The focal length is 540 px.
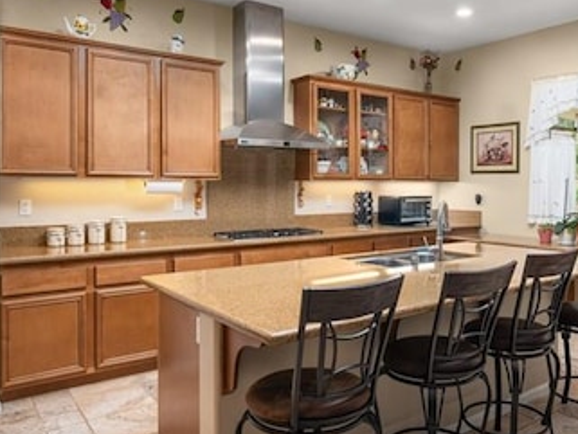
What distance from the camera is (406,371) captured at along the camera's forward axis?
2210 mm

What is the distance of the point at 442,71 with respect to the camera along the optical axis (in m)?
6.41

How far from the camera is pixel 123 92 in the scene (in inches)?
165

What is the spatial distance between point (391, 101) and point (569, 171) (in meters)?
1.95

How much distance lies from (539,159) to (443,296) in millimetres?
3883

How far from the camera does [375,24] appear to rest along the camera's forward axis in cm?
535

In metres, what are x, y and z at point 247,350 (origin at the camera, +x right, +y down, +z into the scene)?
(-0.15, 0.52, 2.20)

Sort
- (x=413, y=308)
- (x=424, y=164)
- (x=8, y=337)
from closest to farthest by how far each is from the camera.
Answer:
(x=413, y=308) → (x=8, y=337) → (x=424, y=164)

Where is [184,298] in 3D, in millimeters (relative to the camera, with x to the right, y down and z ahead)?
(-410, 325, 2301)

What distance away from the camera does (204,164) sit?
4590 mm

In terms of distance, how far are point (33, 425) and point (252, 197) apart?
2558mm

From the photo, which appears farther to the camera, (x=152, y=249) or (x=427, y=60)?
(x=427, y=60)

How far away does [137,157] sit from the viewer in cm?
428

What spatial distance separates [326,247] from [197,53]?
206cm

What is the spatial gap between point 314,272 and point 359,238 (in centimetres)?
232

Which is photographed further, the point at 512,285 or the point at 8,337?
the point at 8,337

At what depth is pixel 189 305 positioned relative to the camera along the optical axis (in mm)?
2261

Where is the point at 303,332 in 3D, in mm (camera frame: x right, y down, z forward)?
(53, 352, 1696)

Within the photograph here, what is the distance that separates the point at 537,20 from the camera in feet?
16.3

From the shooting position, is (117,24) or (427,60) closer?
(117,24)

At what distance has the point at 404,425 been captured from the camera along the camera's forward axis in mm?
2791

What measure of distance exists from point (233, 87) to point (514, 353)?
3517 mm

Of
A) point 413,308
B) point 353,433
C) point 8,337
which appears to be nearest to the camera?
point 413,308
